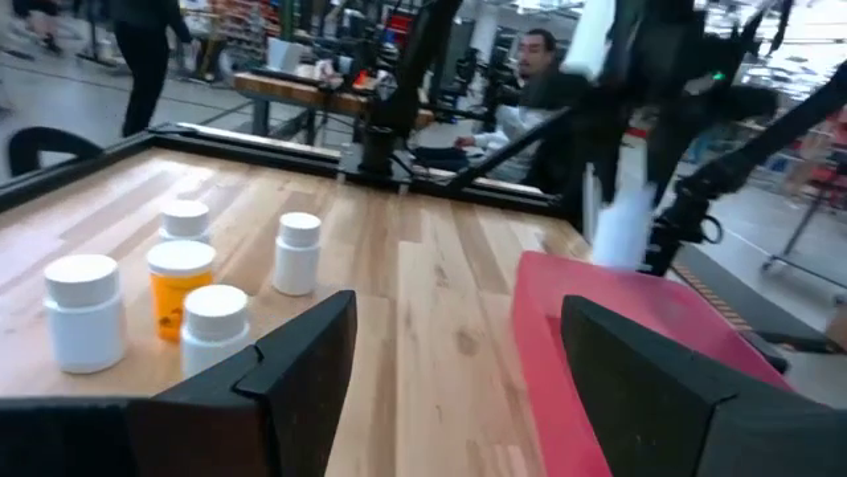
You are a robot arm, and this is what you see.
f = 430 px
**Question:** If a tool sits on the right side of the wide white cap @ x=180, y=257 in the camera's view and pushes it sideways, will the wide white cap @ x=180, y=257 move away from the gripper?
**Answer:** yes

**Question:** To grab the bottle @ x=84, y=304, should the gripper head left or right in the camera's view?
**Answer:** left

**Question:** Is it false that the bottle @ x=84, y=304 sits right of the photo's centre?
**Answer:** yes

